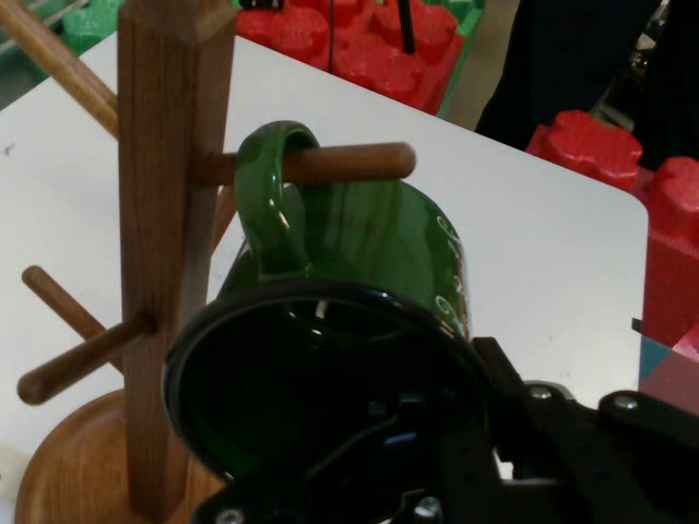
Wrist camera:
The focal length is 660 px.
Q: Depth estimate for the spot at pixel (129, 336), please. (Unit: inches) Reply in plain English.
A: The distance between the lens and the spot at pixel (129, 336) is 8.6 inches.
Q: What's the range from the camera to the spot at pixel (369, 240)? (Unit: inches) Reply in plain English.
A: The distance from the camera to the spot at pixel (369, 240) is 6.3 inches.
Q: how much behind the spot at pixel (295, 266) is the spot at pixel (154, 251)
(Unit: inches) Reply in plain English.
A: Seen from the camera, the spot at pixel (154, 251) lies further off than the spot at pixel (295, 266) by about 2.6 inches.
